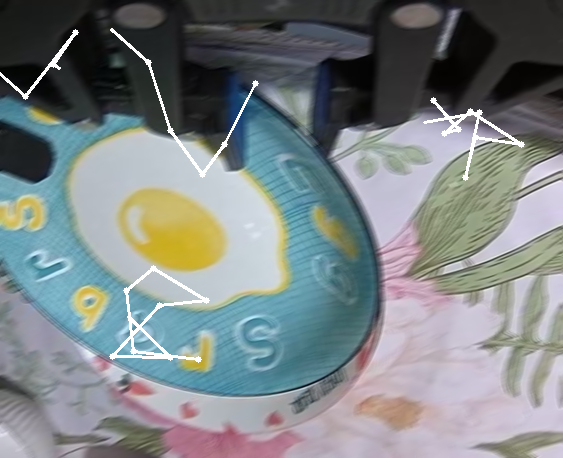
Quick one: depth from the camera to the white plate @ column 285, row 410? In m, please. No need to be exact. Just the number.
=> 0.28
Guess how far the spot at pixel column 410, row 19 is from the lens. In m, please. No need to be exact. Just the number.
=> 0.06
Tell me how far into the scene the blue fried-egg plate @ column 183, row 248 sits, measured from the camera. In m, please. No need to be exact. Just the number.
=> 0.23
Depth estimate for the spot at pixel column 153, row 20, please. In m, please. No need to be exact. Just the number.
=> 0.06
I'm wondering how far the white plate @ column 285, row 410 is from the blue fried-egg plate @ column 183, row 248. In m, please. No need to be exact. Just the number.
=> 0.12
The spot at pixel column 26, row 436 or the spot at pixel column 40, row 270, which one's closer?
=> spot at pixel column 40, row 270
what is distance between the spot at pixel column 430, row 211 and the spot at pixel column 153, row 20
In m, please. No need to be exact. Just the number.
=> 0.21
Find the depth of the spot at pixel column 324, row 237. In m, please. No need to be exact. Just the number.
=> 0.20
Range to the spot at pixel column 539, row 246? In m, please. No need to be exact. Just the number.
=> 0.24
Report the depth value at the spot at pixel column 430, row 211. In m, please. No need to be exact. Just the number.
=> 0.25
